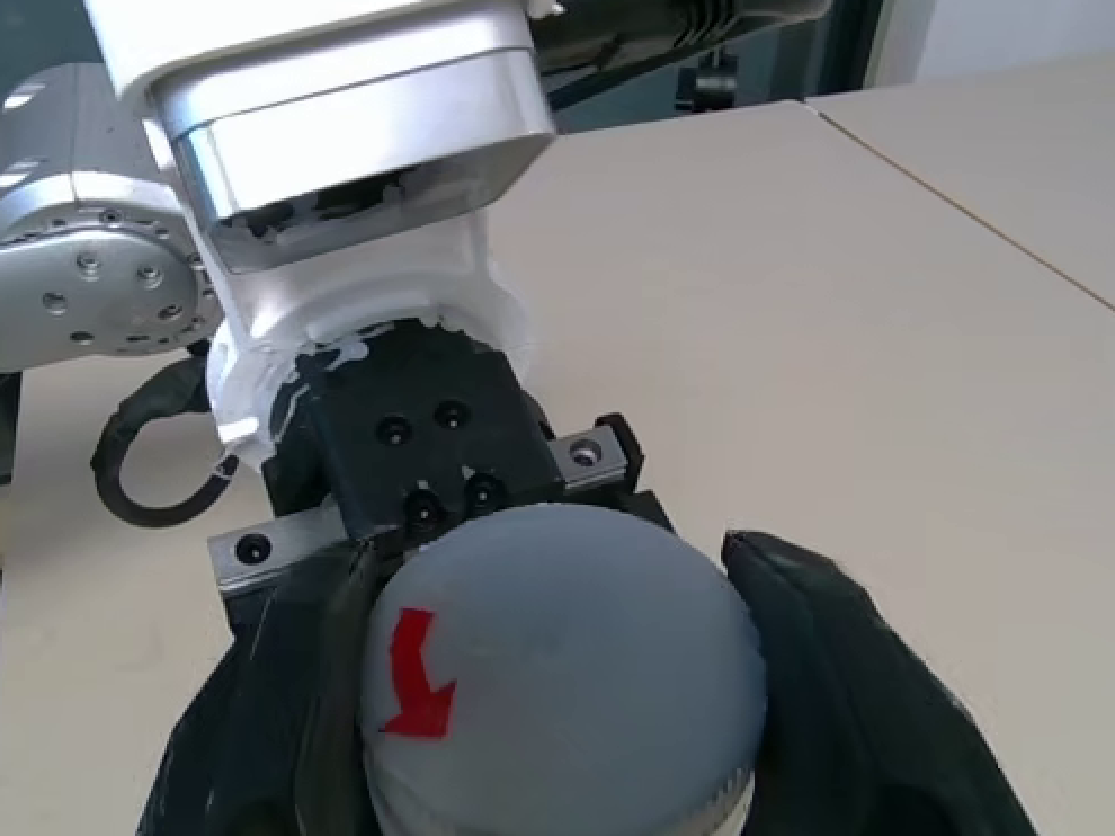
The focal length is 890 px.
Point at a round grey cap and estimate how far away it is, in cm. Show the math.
Pixel: (559, 654)
Endpoints: (361, 709), (762, 728)
Size in the image = sqrt((762 - 361)**2 + (728 - 709)**2) = 401 px
True size ~ 4.6 cm
Depth = focal length * true size / size in the image = 890 * 4.6 / 401 = 10.2 cm
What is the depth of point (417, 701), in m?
0.102
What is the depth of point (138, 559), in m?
0.409
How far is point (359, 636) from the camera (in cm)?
10.8
